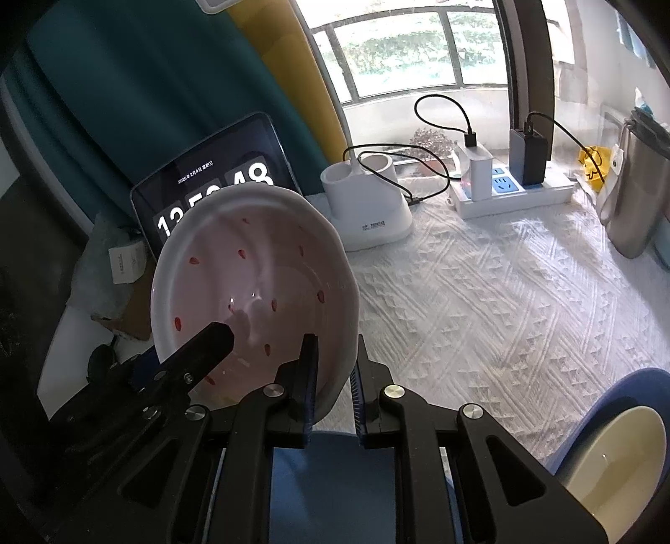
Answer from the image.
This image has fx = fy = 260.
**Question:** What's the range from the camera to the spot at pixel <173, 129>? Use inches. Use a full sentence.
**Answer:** Seen from the camera, the spot at pixel <173, 129> lies at a depth of 10.9 inches.

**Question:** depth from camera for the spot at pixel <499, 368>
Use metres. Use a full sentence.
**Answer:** From where the picture was taken, the spot at pixel <499, 368> is about 0.166 metres away.

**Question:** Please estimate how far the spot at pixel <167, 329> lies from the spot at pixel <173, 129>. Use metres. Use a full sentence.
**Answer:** The straight-line distance between the spot at pixel <167, 329> and the spot at pixel <173, 129> is 0.313 metres.

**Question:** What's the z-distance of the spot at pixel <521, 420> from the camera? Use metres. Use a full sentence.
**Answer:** From the viewpoint of this photo, the spot at pixel <521, 420> is 0.132 metres away.

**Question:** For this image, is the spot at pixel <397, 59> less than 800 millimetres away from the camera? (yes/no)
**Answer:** no

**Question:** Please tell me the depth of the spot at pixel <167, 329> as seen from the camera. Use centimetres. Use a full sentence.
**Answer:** The spot at pixel <167, 329> appears at a camera distance of 12.4 centimetres.

